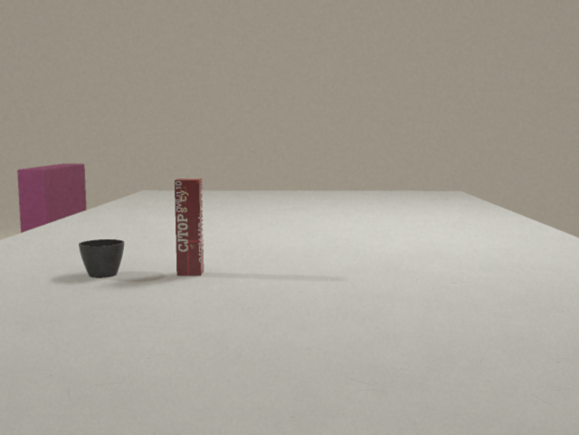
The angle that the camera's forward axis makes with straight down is 82°.
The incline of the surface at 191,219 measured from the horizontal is 90°.
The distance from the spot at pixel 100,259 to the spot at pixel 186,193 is 10.8 cm.
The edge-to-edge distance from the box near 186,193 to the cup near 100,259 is 5.5 cm.
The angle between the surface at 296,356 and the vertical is 90°.
